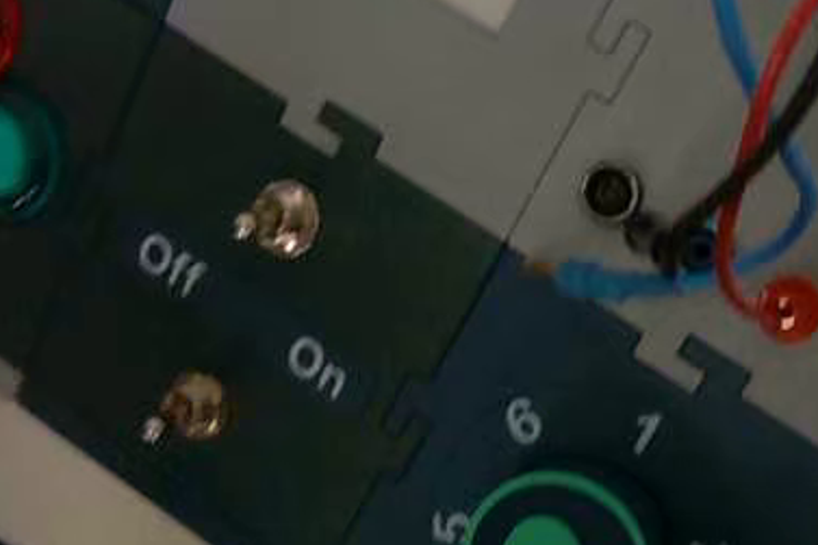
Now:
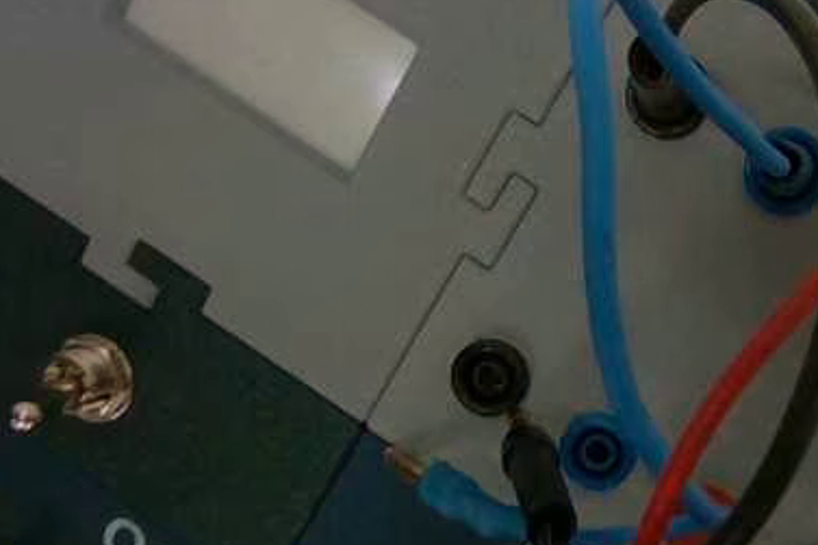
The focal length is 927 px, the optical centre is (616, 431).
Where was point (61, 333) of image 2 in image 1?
[264, 181]
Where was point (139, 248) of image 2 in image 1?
[326, 107]
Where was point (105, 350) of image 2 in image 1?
[298, 191]
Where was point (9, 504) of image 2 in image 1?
[214, 332]
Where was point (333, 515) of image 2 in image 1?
[478, 324]
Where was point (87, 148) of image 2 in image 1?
[288, 29]
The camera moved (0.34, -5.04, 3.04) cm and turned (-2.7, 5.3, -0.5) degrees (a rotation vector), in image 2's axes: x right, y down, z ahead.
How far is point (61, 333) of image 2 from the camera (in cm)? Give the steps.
Same point in image 1: (264, 181)
Lens distortion: small
Without the rotation = (264, 181) rotated by (2.7, -5.3, 0.5) degrees = (159, 118)
Shift in y = 118 - 333 = -215 px
Pixels from centre = 118 - 431 = -313 px
Depth = (focal length × move down - pixels from centre × move ahead) / shift = (927 × (-5.04) - (-313) × 3.04) / (-215) = (-4672.08 - (-951.52)) / (-215) = -3720.56 / (-215) = 17.3 cm
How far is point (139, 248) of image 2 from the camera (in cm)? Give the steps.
Same point in image 1: (326, 107)
Lens distortion: small
Without the rotation = (326, 107) rotated by (2.7, -5.3, 0.5) degrees = (226, 42)
Shift in y = 42 - 248 = -206 px
Pixels from centre = 42 - 431 = -389 px
Depth = (focal length × move down - pixels from centre × move ahead) / shift = (927 × (-5.04) - (-389) × 3.04) / (-206) = (-4672.08 - (-1182.56)) / (-206) = -3489.52 / (-206) = 16.9 cm
